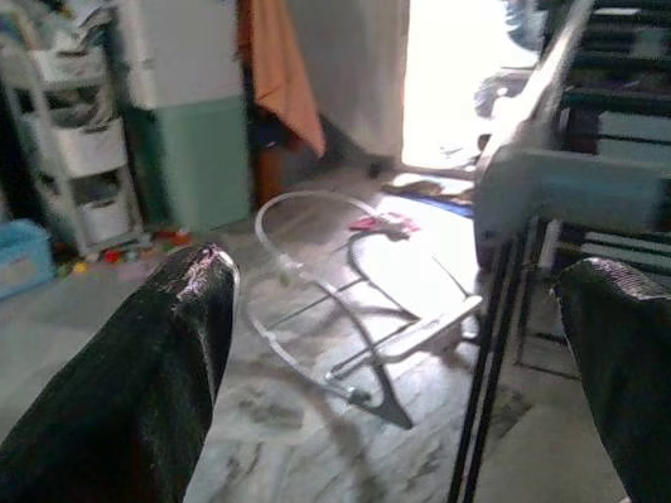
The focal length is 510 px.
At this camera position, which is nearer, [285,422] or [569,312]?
[569,312]

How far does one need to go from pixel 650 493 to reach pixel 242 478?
108.9 centimetres

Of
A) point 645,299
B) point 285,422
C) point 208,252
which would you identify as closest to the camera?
point 645,299

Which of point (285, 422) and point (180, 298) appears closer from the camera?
point (180, 298)

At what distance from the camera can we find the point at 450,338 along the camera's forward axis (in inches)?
47.08

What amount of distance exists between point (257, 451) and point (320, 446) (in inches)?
5.33

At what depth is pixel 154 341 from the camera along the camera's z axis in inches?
2.73

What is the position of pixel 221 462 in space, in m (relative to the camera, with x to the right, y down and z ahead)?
(-0.238, 0.443, 1.085)

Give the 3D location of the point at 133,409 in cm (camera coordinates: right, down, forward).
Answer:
(-2.4, 1.9, 6.1)

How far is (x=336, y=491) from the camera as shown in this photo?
1.017 m

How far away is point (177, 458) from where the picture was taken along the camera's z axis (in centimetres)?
7.1

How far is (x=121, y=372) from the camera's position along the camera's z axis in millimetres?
64

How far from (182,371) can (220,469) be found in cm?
110.9

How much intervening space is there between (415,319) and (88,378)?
1504 millimetres

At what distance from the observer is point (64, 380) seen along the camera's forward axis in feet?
0.220

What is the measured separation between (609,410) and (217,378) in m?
0.067

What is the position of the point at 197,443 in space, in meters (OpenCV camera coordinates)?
(-0.021, 0.030, 0.081)

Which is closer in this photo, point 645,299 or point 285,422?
point 645,299

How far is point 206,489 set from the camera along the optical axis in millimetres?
1027

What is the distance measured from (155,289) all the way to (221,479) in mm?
1086

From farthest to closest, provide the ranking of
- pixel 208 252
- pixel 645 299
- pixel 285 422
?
1. pixel 285 422
2. pixel 208 252
3. pixel 645 299

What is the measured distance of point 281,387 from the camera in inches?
50.58

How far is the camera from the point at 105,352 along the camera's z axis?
68 millimetres
